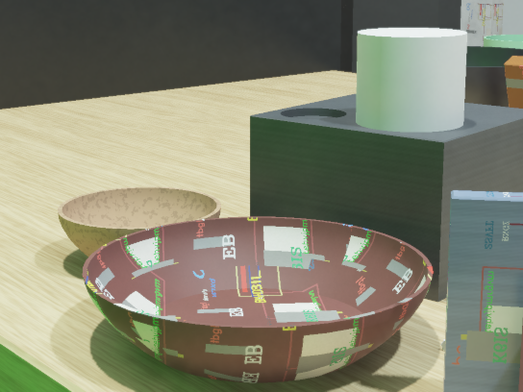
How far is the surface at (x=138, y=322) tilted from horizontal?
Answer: About 72 deg.
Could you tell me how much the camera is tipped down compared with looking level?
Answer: About 14 deg.
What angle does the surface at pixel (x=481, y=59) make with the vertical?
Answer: About 4 deg.
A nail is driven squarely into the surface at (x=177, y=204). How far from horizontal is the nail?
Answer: About 23 deg.
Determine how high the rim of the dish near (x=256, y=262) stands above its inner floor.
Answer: About 3 centimetres.
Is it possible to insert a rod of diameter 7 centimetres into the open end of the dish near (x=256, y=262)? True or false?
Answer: True.
